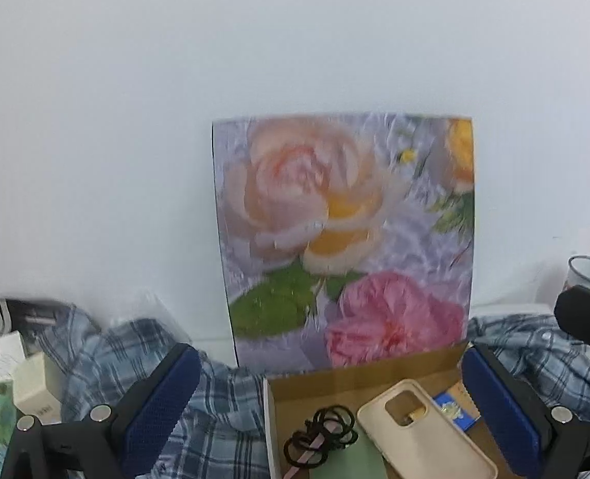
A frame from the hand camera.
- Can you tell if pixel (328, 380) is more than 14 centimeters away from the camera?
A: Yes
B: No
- A: Yes
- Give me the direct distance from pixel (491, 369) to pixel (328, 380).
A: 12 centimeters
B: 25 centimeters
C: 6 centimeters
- B: 25 centimeters
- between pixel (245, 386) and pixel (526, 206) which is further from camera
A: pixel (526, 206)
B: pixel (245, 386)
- A: pixel (526, 206)
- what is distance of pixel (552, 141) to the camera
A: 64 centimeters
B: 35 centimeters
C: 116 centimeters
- B: 35 centimeters
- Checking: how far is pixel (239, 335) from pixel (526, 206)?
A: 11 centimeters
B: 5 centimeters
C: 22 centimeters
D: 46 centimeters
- D: 46 centimeters
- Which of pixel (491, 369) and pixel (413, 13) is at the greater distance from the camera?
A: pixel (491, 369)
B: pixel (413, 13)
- B: pixel (413, 13)
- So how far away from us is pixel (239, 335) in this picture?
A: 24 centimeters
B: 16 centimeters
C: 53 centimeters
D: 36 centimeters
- D: 36 centimeters
